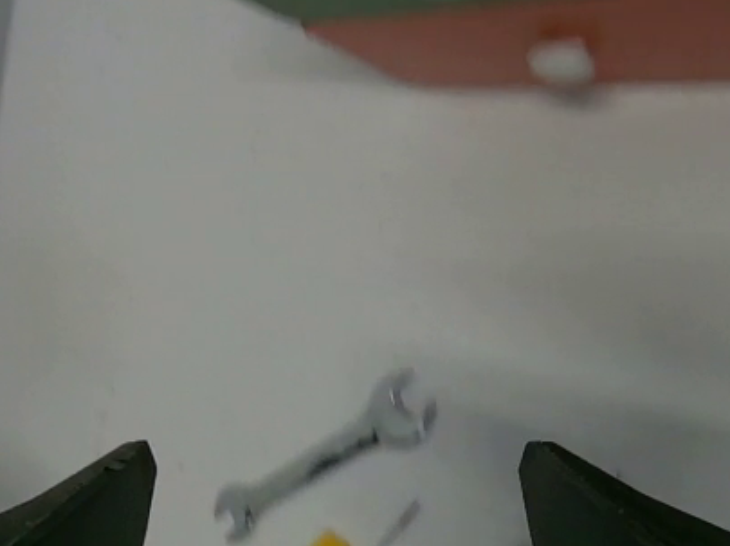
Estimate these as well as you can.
Operator: right shift needed to reach the red-orange drawer seen at (696, 38)? Write 1 for yes and 0 for no.
Robot: 1
Operator: How deep is the red-orange drawer seen at (696, 38) relative to the fingertips, in the gripper's pointing direction?
Robot: Along the tool axis, the red-orange drawer seen at (696, 38) sits beyond the tool tip by 0.120 meters.
